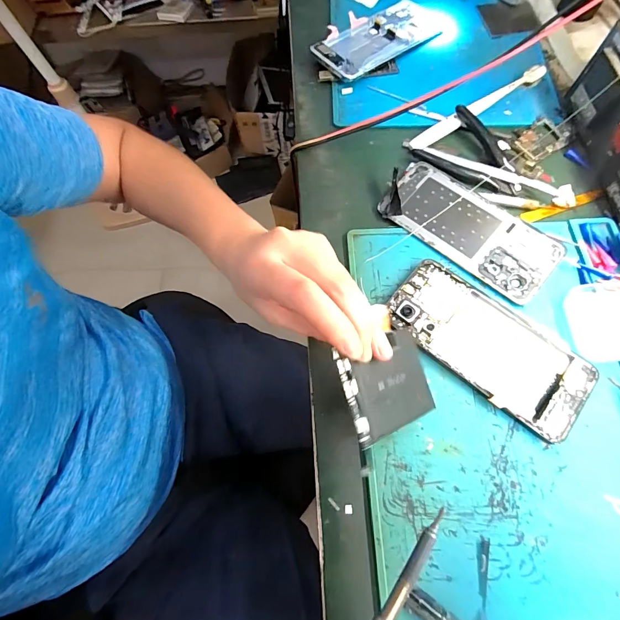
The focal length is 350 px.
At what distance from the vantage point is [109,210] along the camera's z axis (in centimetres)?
123.4

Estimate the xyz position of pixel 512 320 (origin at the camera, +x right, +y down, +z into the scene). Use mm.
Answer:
(167, 9, 287)

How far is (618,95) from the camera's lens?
310 mm

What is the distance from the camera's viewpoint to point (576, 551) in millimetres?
233

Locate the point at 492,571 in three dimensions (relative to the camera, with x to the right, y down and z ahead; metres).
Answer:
(0.120, 0.172, 0.229)

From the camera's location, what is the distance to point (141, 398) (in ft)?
1.183

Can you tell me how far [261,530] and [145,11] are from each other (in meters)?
1.154

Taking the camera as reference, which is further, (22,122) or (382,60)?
(382,60)

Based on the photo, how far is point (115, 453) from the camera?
330mm

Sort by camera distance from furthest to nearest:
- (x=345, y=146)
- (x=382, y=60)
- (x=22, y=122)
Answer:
(x=382, y=60)
(x=345, y=146)
(x=22, y=122)

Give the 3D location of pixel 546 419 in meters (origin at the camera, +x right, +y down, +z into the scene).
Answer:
(0.174, 0.081, 0.256)

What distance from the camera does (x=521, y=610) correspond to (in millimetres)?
220

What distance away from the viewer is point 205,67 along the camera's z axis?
1455mm

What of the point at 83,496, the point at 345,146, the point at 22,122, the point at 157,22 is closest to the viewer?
the point at 22,122

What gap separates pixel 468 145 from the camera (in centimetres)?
36.9

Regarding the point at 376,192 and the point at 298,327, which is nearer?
the point at 298,327

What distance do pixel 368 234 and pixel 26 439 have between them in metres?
0.322

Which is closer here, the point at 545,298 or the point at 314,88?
the point at 545,298

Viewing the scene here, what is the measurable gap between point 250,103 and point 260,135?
6.07 inches

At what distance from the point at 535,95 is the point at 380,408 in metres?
0.405

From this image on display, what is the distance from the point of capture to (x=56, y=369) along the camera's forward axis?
28.5 cm

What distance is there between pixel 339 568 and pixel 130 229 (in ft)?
4.216

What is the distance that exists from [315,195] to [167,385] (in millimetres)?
268
